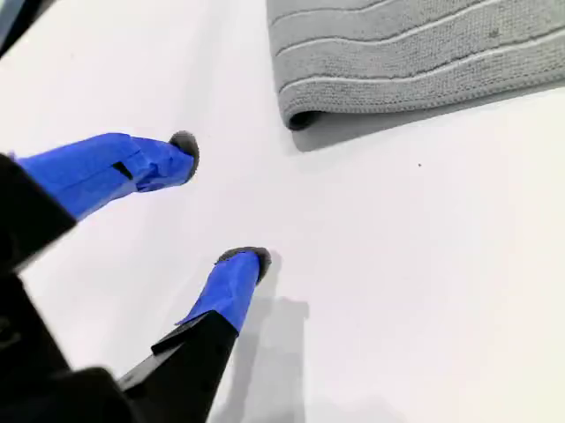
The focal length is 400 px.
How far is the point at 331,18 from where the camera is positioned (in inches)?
7.21

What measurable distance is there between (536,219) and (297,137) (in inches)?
4.12

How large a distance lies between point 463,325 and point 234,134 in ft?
0.478

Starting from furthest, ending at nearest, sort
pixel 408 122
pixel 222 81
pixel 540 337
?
pixel 222 81 > pixel 408 122 > pixel 540 337

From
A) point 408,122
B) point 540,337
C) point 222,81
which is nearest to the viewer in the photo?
point 540,337

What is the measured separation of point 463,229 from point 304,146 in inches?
3.18

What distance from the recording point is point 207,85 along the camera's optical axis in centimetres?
24.7

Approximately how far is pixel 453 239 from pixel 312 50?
0.101 meters

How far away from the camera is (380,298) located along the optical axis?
139 mm

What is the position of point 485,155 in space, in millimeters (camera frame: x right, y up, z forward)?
(67, 19, 135)

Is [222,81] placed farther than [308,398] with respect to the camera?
Yes

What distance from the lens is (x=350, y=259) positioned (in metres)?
0.150

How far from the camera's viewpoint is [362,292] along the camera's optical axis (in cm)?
14.4

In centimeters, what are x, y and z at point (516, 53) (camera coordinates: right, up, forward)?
(7.9, 5.4, 13.7)

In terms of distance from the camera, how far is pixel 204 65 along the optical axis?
258 mm

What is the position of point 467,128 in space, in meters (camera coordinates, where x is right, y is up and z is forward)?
(0.065, 0.029, 0.142)

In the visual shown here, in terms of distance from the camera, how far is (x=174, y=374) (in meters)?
0.081

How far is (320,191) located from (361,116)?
0.037m

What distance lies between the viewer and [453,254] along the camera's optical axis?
12.9 centimetres

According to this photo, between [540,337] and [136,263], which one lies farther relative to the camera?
[136,263]

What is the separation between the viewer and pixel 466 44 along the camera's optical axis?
148 millimetres

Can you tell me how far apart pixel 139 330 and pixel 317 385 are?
9.4cm
